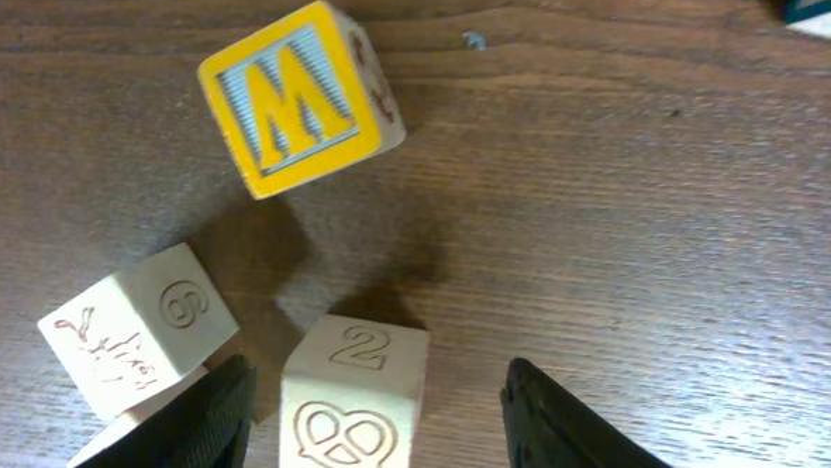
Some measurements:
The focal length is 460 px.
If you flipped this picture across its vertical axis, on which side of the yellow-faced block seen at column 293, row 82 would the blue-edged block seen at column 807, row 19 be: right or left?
left
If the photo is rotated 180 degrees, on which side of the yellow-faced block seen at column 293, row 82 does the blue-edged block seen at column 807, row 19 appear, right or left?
left
